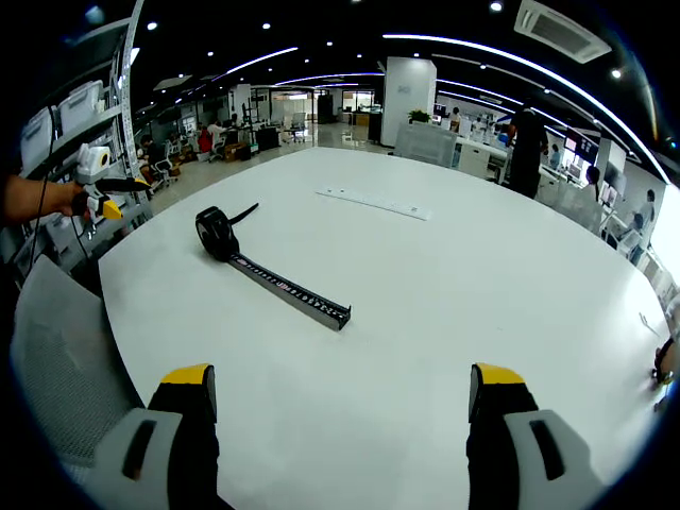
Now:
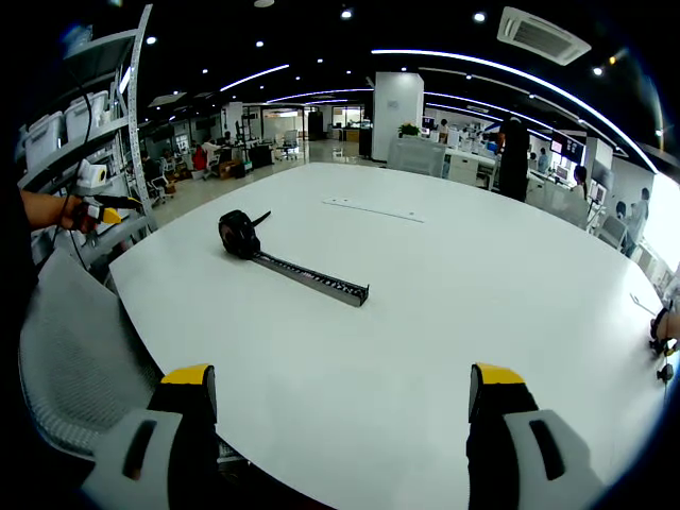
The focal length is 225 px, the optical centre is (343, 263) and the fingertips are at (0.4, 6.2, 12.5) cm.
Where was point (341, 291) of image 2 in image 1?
[319, 310]
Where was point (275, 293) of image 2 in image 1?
[249, 305]
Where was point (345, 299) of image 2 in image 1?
[324, 320]
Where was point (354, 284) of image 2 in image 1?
[334, 302]
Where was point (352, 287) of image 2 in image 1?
[331, 306]
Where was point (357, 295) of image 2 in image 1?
[337, 318]
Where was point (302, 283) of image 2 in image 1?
[277, 295]
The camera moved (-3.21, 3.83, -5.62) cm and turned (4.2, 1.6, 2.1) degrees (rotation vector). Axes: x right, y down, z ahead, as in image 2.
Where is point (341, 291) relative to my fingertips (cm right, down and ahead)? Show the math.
In image 1: (319, 310)
Lens distortion: small
Without the rotation = (319, 310) rotated by (-4.2, -1.6, -2.1) degrees = (314, 329)
Disparity in y = 329 - 291 = 38 px
Pixels from centre = 329 - 263 = 66 px
Depth = (focal length * move down - pixels from centre * move ahead) / disparity = (225 * 3.83 - 66 * (-5.62)) / 38 = (861.75 - (-370.92)) / 38 = 1232.67 / 38 = 32.4 cm
Right of the camera = (x - centre x) * depth / focal length = (341 - 343) * 32.4 / 225 = -0.3 cm
Down from the camera = (y - centre y) * depth / focal length = (291 - 263) * 32.4 / 225 = 4.0 cm
From the fingertips = (right, down, depth) - fingertips = (-0.3, 4.0, 32.4) - (0.4, 6.2, 12.5) = (-0.7, -2.2, 19.9) cm
Would the fingertips close on that exact spot? no
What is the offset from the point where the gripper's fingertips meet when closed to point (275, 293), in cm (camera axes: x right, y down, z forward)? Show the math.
In image 1: (249, 305)
Lens distortion: too large to triangulate
Estimated depth ~ 33.2 cm
Right of the camera ~ -10.4 cm
Down from the camera ~ 4.6 cm
From the fingertips = (right, down, depth) - fingertips = (-10.4, 4.6, 33.2) - (0.4, 6.2, 12.5) = (-10.8, -1.6, 20.7) cm
Would the fingertips close on that exact spot? no
